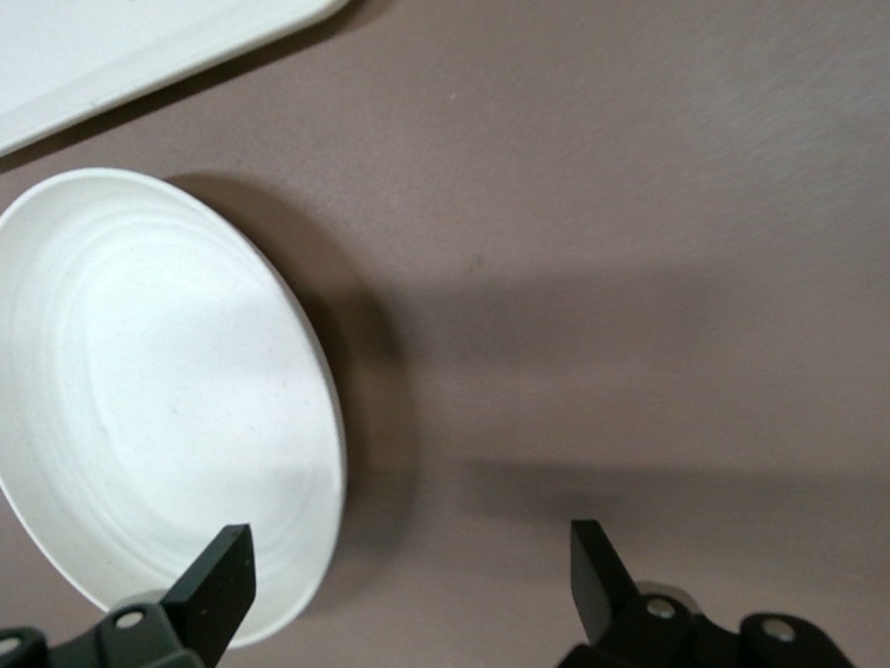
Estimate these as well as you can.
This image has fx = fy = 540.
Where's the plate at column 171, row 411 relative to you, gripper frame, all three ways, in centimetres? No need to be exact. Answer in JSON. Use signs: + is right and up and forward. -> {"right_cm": -11, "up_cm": 2, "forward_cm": 8}
